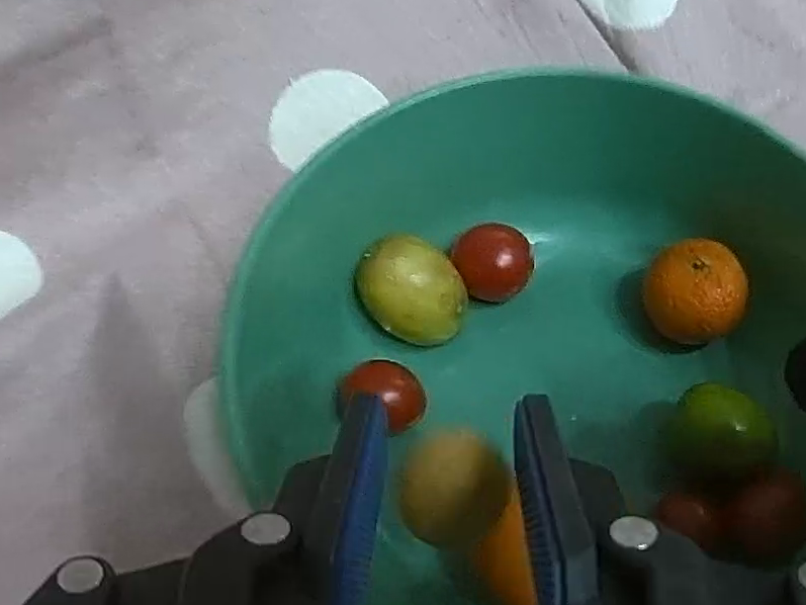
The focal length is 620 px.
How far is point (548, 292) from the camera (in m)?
0.249
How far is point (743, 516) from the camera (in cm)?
16.6
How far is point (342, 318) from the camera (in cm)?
21.7
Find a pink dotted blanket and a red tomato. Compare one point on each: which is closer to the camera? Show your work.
Pink dotted blanket: at (153, 22), depth ≈ 26.6 cm
Red tomato: at (494, 260), depth ≈ 23.5 cm
Compare the depths: 23.5 < 26.6
Answer: red tomato
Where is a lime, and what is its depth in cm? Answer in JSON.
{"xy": [721, 434], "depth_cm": 18.2}
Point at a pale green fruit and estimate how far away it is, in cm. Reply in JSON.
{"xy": [411, 290], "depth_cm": 21.7}
